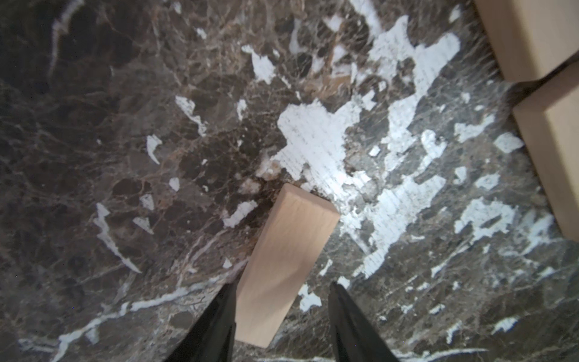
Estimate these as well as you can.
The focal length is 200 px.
**sideways move needed to align with the block at column 302, row 220, in cm? No need to be exact.**
Right 1 cm.

**Going 3.4 cm along the direction the fingers point: short of the block at column 302, row 220 still? Reply YES or NO.**
NO.

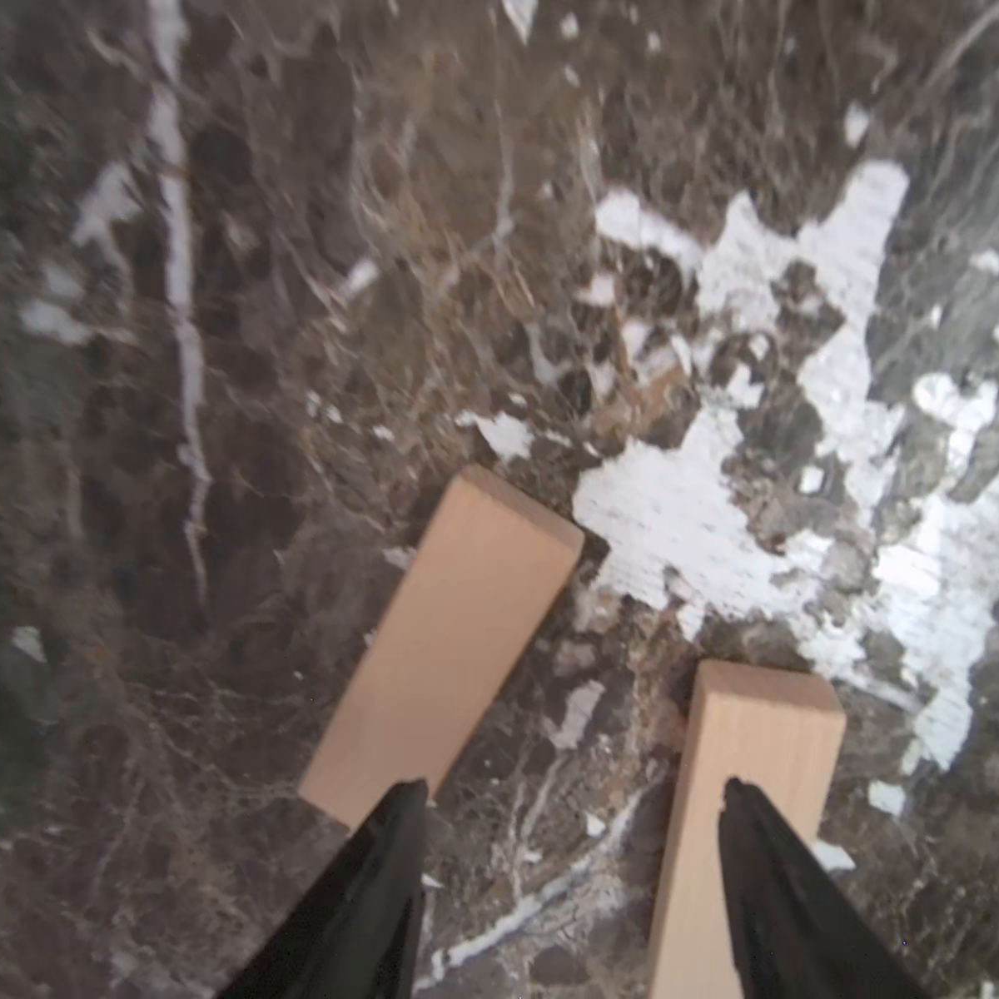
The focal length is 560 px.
**Going 1.6 cm along the direction the fingers point: short of the block at column 499, row 549 still? Reply YES or NO.**
YES.

